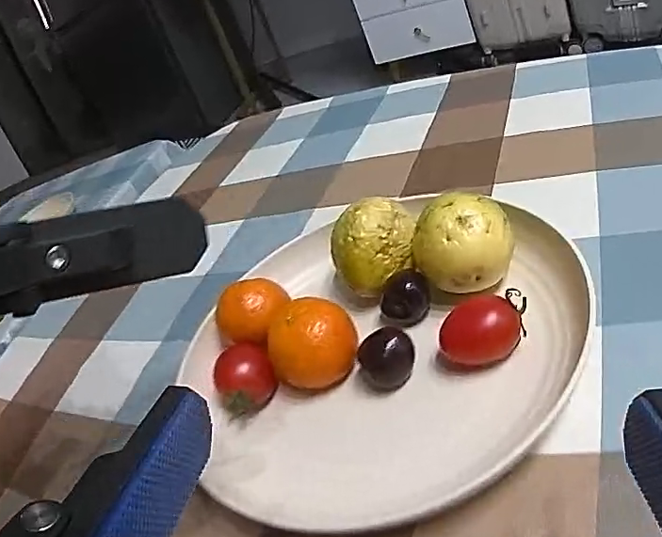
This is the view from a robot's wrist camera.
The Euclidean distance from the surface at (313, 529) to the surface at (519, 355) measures 11 centimeters.
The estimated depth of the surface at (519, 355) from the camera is 23 centimeters.
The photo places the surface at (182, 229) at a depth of 14 centimeters.
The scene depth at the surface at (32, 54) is 215 centimeters.
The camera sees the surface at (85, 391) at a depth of 34 centimeters.
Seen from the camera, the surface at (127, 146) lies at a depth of 229 centimeters.
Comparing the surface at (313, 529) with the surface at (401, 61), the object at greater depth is the surface at (401, 61).
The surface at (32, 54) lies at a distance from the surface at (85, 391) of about 237 centimeters.
